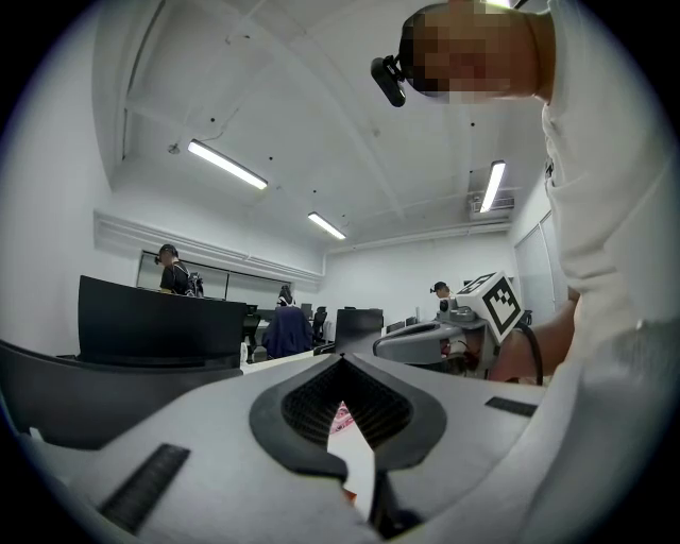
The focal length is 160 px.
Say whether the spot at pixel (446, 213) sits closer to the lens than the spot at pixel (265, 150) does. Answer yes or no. no
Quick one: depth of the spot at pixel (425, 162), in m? roughly 2.24m
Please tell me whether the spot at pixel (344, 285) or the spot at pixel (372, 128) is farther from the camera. the spot at pixel (344, 285)
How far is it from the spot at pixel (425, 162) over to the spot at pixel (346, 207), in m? roughly 1.97m
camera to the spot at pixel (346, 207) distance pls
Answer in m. roughly 3.68m
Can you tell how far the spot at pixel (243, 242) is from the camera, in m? roughly 3.21m
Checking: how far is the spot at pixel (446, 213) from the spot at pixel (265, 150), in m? roughly 4.12m
